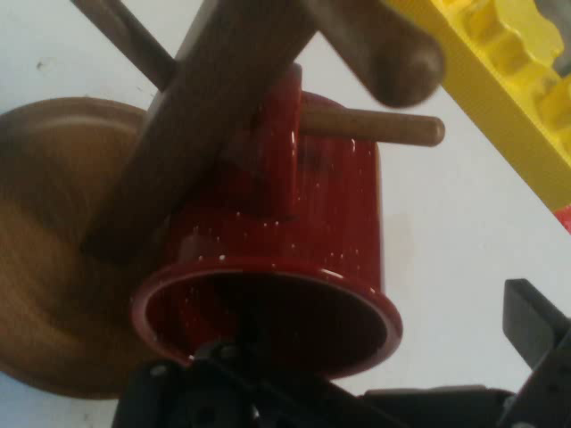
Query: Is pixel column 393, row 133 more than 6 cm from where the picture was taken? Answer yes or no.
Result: yes
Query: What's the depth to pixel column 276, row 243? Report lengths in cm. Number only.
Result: 17.0
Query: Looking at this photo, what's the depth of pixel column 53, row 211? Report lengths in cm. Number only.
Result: 24.6
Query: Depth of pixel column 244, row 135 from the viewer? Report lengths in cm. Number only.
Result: 16.3
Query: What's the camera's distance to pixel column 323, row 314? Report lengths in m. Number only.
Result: 0.232
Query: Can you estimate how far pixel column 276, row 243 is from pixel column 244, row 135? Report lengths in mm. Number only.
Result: 35
